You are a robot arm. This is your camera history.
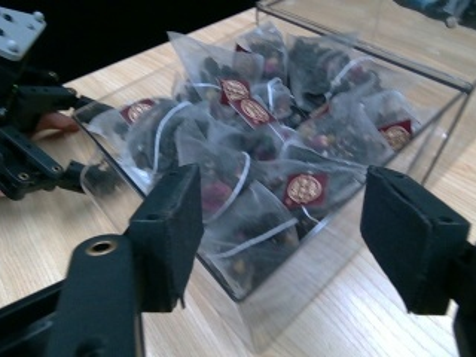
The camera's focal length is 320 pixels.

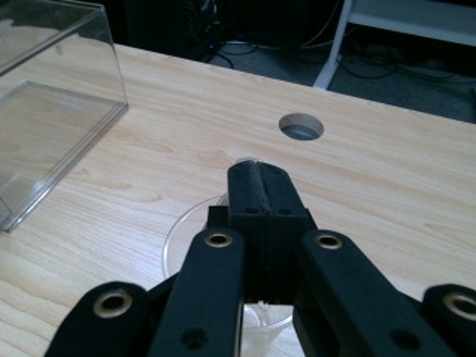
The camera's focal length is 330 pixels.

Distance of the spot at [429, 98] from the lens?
The depth is 63.6 inches.
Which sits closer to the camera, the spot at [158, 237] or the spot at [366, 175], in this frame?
Should be the spot at [158, 237].
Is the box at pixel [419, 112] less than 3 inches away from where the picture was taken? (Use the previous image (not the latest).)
no
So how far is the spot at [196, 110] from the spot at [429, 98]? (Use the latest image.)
Best guess: 63.5 inches.
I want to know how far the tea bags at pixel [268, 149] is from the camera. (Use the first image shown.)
It's roughly 6.6 inches from the lens.
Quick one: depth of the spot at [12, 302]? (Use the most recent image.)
Roughly 8.5 inches.
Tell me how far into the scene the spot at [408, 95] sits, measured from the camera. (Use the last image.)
Its depth is about 64.1 inches.
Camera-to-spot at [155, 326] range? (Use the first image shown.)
About 7.9 inches.
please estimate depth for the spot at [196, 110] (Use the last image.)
Around 14.9 inches.
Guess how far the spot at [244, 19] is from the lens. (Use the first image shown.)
Estimated at 18.5 inches.
